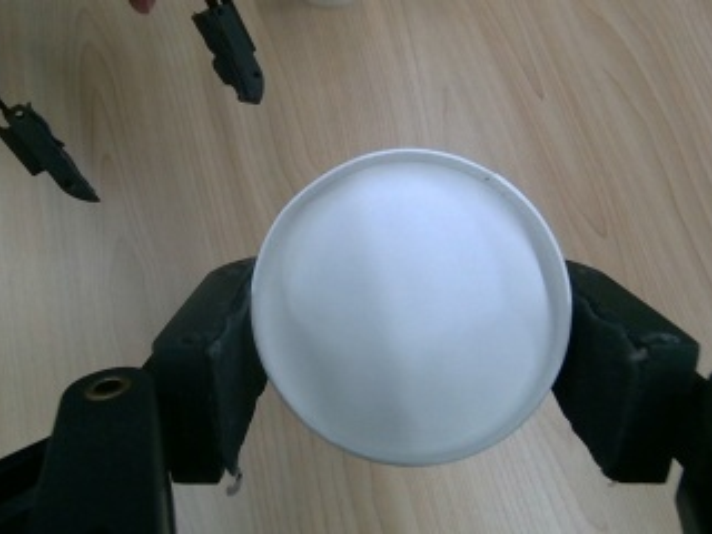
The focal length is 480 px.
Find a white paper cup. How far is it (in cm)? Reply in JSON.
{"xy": [412, 294], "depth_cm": 8.3}
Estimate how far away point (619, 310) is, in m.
0.08
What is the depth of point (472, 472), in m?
0.26
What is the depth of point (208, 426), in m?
0.07
